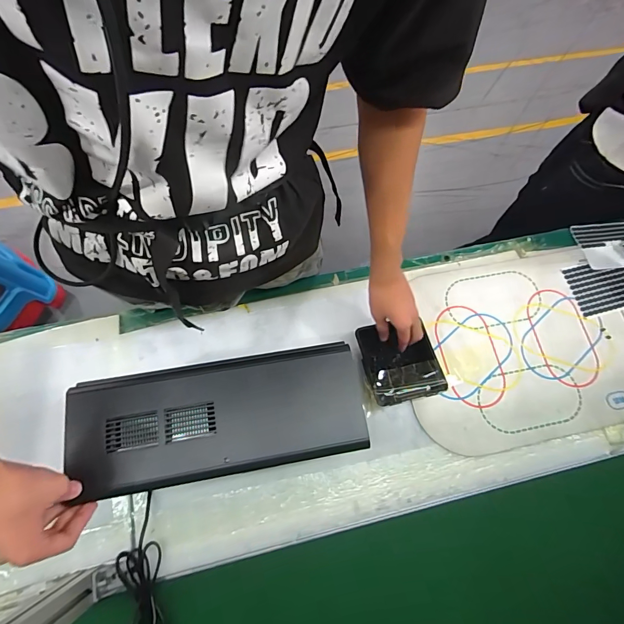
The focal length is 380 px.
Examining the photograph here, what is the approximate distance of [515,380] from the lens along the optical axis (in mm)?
683

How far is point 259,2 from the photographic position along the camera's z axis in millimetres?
197

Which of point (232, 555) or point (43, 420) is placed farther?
point (43, 420)

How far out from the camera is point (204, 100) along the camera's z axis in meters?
0.23

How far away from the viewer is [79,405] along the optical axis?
456mm

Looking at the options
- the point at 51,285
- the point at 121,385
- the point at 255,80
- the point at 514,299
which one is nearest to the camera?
the point at 255,80

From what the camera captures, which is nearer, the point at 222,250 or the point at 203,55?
the point at 203,55

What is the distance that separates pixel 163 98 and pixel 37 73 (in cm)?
6.4

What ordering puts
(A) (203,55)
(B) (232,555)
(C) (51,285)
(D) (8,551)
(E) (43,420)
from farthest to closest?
1. (C) (51,285)
2. (E) (43,420)
3. (B) (232,555)
4. (D) (8,551)
5. (A) (203,55)

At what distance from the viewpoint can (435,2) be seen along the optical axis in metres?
0.26

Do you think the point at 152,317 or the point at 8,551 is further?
the point at 152,317

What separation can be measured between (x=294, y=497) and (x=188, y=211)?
48.3 centimetres

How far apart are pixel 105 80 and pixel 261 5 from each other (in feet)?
0.30

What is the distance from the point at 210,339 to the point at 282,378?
26.0 centimetres

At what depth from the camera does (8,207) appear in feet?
4.79

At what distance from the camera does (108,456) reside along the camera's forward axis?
1.437ft

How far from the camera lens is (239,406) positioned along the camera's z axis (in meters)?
0.46

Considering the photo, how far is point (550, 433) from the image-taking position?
2.154 feet

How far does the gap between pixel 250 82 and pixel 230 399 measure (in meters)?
0.34

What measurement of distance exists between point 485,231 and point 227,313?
163.1cm

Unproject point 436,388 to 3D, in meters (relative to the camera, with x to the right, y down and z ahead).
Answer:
(0.201, 0.125, 0.617)

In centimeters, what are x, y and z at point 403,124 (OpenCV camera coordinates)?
(9.2, -19.0, 38.5)

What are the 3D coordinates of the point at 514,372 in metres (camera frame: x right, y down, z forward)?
(0.367, 0.109, 0.690)
